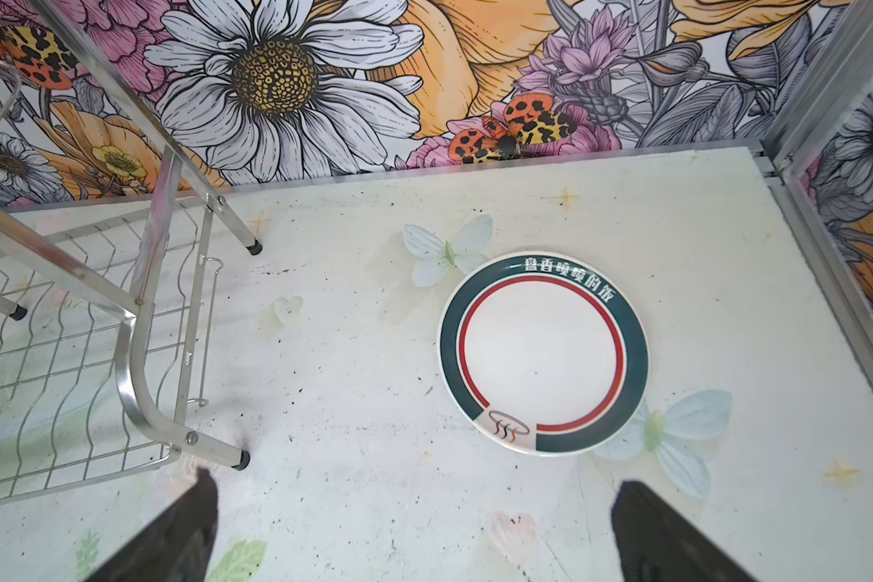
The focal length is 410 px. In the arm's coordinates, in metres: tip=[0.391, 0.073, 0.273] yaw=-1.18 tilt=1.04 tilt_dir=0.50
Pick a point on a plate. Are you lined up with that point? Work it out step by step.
Plate: at (542, 337)
Spot straight below the gripper: (471, 536)
Offset right in the image ≈ 0.078 m
Offset up in the image ≈ 0.147 m
Image right, in the arm's axes = (cos(yaw), sin(yaw)) = (cos(-1.18), sin(-1.18)) = (0.381, -0.925)
Image up, in the arm's axes = (-sin(yaw), cos(yaw)) = (0.925, 0.381)
Move = offset right · image right + offset up · image up = 0.078 · (0.381, -0.925) + 0.147 · (0.925, 0.381) = (0.166, -0.016) m
Goal = tip + move = (0.391, 0.073) + (0.166, -0.016) = (0.557, 0.057) m
Length of the move = √(0.166² + (-0.016)²) = 0.167 m
Lined up (within 0.02 m)? 0.167 ≥ 0.02, so no
